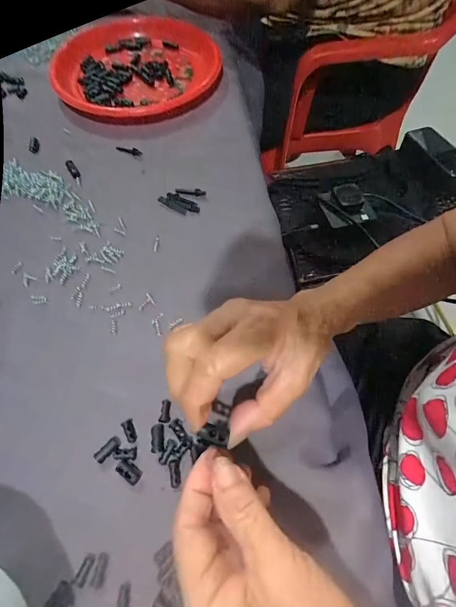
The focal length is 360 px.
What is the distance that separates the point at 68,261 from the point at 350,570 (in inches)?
13.41

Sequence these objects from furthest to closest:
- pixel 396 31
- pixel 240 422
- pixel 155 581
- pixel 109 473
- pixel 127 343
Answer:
pixel 396 31 → pixel 127 343 → pixel 109 473 → pixel 155 581 → pixel 240 422

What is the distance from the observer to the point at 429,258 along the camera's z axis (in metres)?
0.296

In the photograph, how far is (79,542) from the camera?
0.803 feet

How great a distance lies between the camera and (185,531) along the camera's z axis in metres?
0.187

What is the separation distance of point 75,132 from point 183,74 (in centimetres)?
17.4

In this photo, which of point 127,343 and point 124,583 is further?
point 127,343

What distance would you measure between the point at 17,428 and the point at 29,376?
0.042m

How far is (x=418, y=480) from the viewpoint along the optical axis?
273 mm

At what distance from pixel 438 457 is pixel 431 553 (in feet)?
0.211

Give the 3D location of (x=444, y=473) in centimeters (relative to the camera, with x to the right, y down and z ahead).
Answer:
(15.3, 12.0, 25.3)

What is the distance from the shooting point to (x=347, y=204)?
1.809 ft

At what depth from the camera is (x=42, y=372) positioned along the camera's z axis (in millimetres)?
308

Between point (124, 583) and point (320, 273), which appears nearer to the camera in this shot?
point (124, 583)

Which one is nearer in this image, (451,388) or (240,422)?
(240,422)

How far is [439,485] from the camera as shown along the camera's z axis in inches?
10.09

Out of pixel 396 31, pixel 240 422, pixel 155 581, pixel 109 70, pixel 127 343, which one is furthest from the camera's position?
pixel 396 31

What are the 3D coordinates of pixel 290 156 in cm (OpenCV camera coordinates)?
(13.3, -31.1, 75.8)

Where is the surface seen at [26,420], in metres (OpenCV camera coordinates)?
(-0.163, 0.095, 0.290)

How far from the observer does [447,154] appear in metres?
0.587

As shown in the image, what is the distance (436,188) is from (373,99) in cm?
22.1

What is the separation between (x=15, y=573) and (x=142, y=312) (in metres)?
0.201

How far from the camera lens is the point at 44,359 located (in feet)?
1.023
